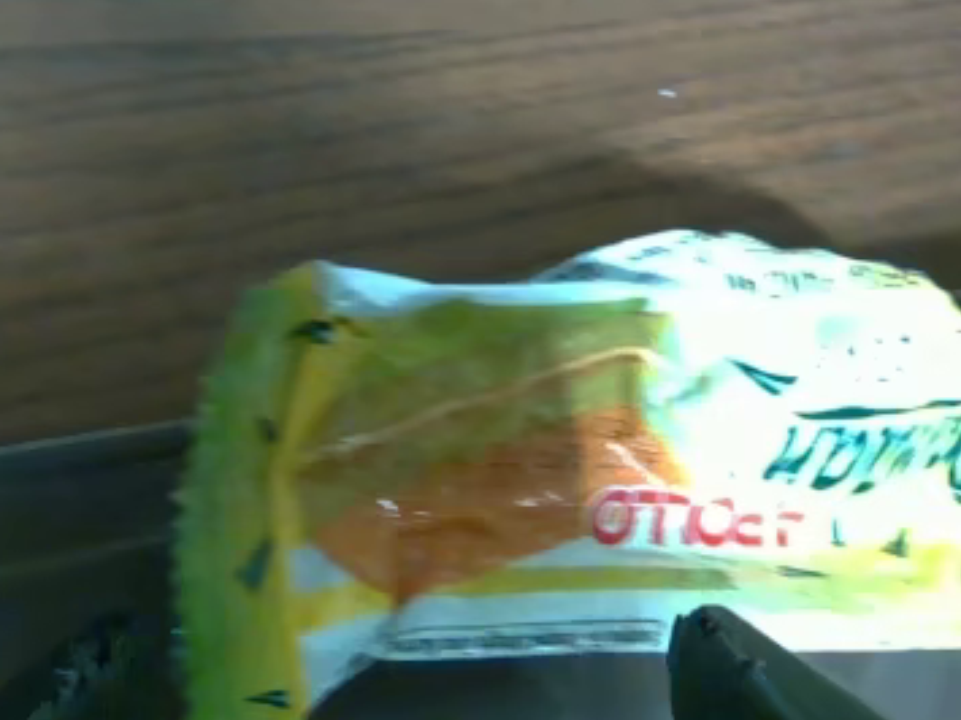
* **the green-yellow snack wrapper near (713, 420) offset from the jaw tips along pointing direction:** 25mm
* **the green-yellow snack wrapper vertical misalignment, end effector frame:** Up 15mm
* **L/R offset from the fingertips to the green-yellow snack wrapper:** Right 40mm
